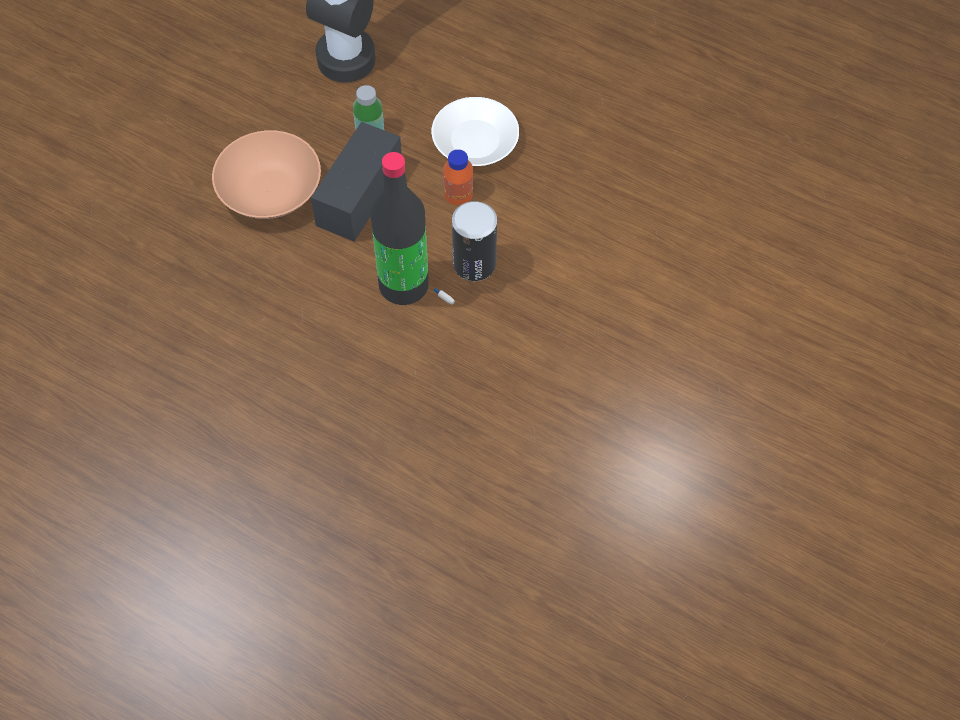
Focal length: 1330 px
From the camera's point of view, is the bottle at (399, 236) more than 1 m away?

Yep

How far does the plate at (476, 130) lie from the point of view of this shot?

2.2 m

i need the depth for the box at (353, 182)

2.0 m

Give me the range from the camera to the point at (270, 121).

2.2 m

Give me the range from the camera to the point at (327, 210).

2.0 m

